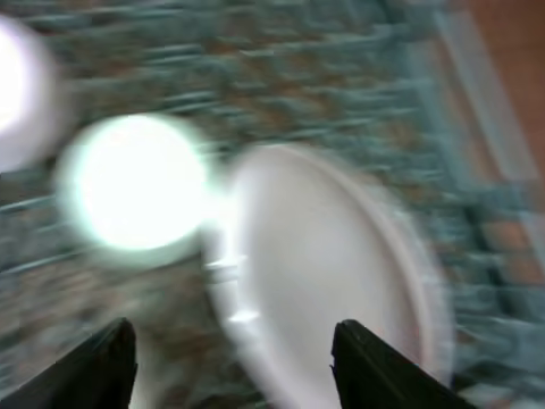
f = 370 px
> Measure how much further back the point at x=177, y=109 is relative to the point at x=119, y=186.
roughly 10.9 centimetres
> Not the pixel distance, the real one: how far is the point at x=285, y=32 from the point at x=200, y=105?
roughly 12.8 centimetres
> So how far away from us is the point at x=477, y=32 in this picture?
roughly 47.2 centimetres
> How far is the point at x=285, y=32 from where the picture was taken?
roughly 39.6 centimetres
> Please tell me the depth of the point at x=10, y=75 as seen from the camera.
roughly 22.9 centimetres
